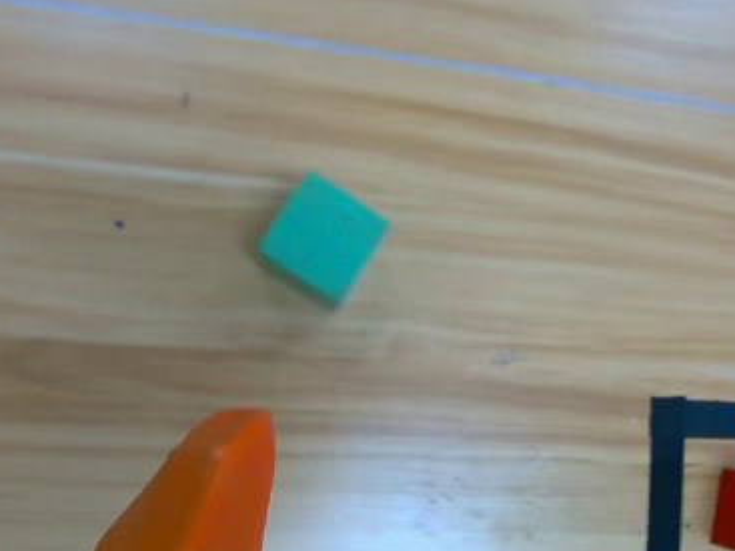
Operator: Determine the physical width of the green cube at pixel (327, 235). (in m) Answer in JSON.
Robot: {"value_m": 0.040}
